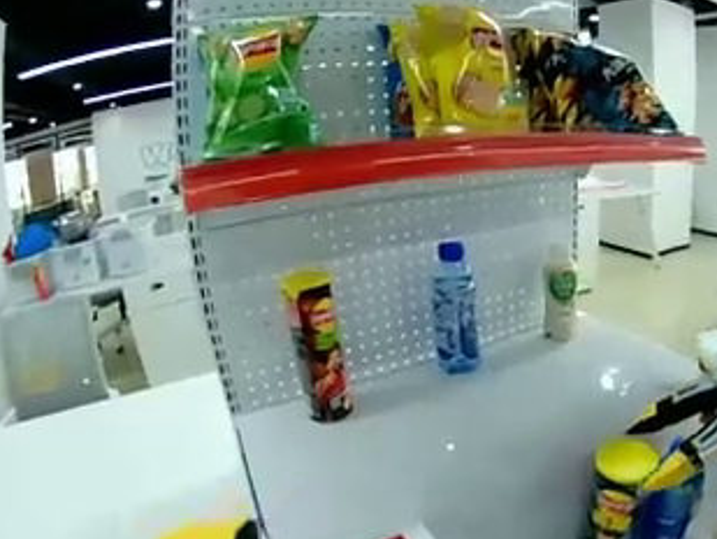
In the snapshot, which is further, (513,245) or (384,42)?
(513,245)

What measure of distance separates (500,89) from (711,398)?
1.392ft

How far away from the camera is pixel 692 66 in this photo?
12.462ft

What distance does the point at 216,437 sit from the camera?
0.970 m

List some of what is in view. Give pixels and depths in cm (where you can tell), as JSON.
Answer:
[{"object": "blue-capped bottle", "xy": [664, 519], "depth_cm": 44.2}, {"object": "yellow lid", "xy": [625, 461], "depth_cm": 43.3}, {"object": "red chip can", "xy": [309, 345], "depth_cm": 64.9}, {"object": "white-green bottle", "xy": [558, 293], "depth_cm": 79.8}, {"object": "water bottle", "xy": [453, 310]}]

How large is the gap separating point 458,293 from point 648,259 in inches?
167.17

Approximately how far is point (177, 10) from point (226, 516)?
772mm

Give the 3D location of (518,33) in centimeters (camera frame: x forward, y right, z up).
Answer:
(71.5, 24.0, 39.6)

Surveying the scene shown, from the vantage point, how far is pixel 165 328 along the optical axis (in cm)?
250.8

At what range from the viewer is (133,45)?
4483 millimetres

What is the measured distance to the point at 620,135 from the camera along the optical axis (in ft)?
1.711

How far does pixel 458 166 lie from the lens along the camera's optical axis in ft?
1.523

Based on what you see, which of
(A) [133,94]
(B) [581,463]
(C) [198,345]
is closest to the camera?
(B) [581,463]

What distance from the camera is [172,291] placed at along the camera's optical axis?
2.482 metres

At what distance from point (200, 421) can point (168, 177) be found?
19.360ft

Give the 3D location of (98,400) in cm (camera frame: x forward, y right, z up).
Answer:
(157.0, -99.0, -44.0)

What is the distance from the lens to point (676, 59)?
12.167ft

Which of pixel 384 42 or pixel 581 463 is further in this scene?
pixel 384 42
